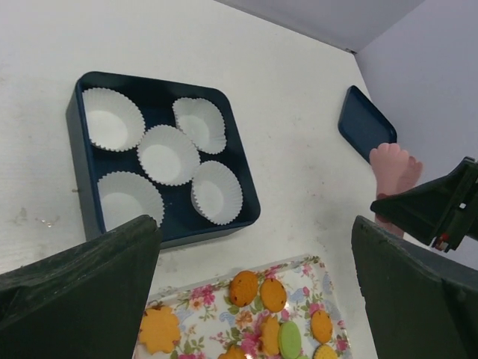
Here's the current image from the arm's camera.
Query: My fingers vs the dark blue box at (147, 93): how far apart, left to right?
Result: Left 0.138 m.
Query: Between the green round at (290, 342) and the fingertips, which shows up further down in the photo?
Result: The green round at (290, 342).
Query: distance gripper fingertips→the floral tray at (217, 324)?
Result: 0.266 m.
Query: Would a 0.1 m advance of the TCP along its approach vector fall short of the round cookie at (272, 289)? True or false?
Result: False.
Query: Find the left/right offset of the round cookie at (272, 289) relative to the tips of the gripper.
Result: Right 0.017 m.
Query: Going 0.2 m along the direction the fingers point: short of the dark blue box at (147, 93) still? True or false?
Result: True.
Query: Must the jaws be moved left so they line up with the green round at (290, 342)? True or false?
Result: False.
